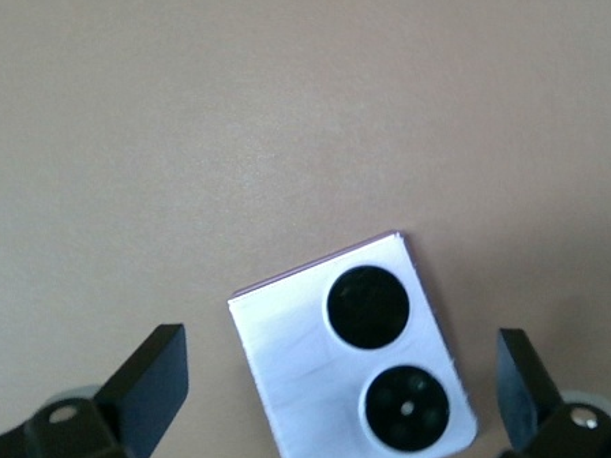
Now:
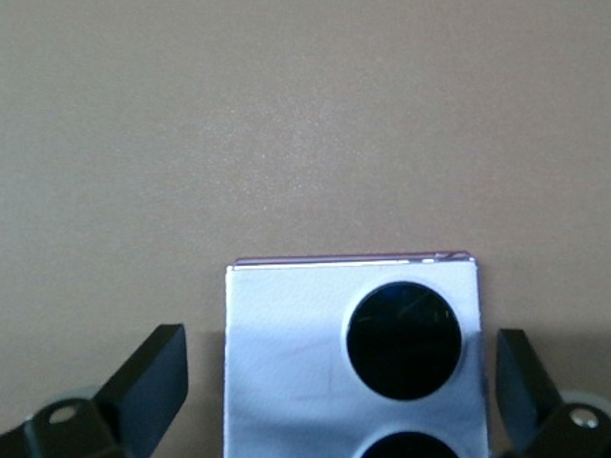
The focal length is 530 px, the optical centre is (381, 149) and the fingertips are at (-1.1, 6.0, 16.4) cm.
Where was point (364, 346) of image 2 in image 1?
[342, 319]
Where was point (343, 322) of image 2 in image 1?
[322, 308]
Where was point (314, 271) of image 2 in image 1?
[290, 282]
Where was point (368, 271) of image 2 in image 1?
[329, 268]
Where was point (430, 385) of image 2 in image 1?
[396, 330]
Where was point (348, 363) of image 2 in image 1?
[335, 335]
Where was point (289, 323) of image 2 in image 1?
[287, 327]
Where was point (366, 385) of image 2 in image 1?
[352, 345]
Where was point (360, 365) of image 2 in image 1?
[344, 332]
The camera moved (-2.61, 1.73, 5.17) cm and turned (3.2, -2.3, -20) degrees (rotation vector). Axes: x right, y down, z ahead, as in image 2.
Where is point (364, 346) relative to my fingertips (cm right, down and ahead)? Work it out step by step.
In image 1: (342, 319)
Lens distortion: small
Corrected for the turn = (342, 319) rotated by (-3.2, 2.3, 20) degrees = (301, 330)
Disparity in x = 301 - 364 = -63 px
Pixels from centre = 301 - 381 = -80 px
Depth = (focal length * move right - pixels from centre * move ahead) / disparity = (530 * (-2.61) - (-80) * 5.17) / (-63) = (-1383.3 - (-413.6)) / (-63) = -969.7 / (-63) = 15.4 cm
Right of the camera = (x - centre x) * depth / focal length = (364 - 381) * 15.4 / 530 = -0.5 cm
Down from the camera = (y - centre y) * depth / focal length = (346 - 149) * 15.4 / 530 = 5.7 cm
From the fingertips = (right, down, depth) - fingertips = (-0.5, 5.7, 15.4) - (-1.1, 6.0, 16.4) = (0.6, -0.3, -1.0) cm
Between the fingers? yes
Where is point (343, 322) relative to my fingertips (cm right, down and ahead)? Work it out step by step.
In image 1: (322, 308)
Lens distortion: small
Corrected for the turn = (322, 308) rotated by (-3.2, 2.3, 20) degrees = (286, 313)
Disparity in x = 286 - 343 = -57 px
Pixels from centre = 286 - 381 = -95 px
Depth = (focal length * move right - pixels from centre * move ahead) / disparity = (530 * (-2.61) - (-95) * 5.17) / (-57) = (-1383.3 - (-491.15)) / (-57) = -892.15 / (-57) = 15.7 cm
Right of the camera = (x - centre x) * depth / focal length = (343 - 381) * 15.7 / 530 = -1.1 cm
Down from the camera = (y - centre y) * depth / focal length = (322 - 149) * 15.7 / 530 = 5.1 cm
From the fingertips = (right, down, depth) - fingertips = (-1.1, 5.1, 15.7) - (-1.1, 6.0, 16.4) = (0.0, -0.9, -0.7) cm
Between the fingers? yes
